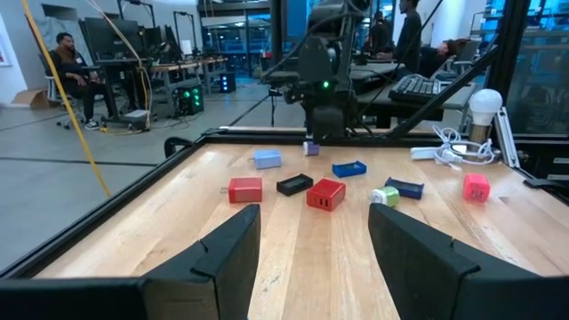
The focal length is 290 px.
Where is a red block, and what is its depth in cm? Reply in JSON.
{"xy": [326, 194], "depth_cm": 46.2}
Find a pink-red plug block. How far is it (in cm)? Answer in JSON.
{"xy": [476, 185], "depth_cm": 46.9}
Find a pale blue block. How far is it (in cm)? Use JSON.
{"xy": [268, 156], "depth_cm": 63.1}
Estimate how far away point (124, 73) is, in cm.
412.2
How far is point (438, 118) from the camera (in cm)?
92.9
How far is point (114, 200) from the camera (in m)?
0.48
